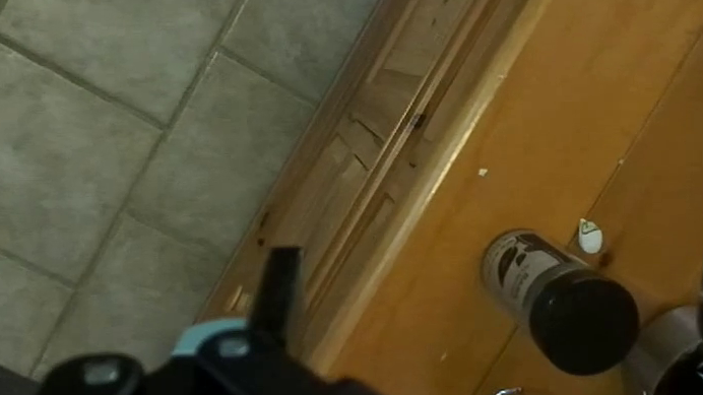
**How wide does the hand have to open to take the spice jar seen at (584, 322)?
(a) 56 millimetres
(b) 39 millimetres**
b

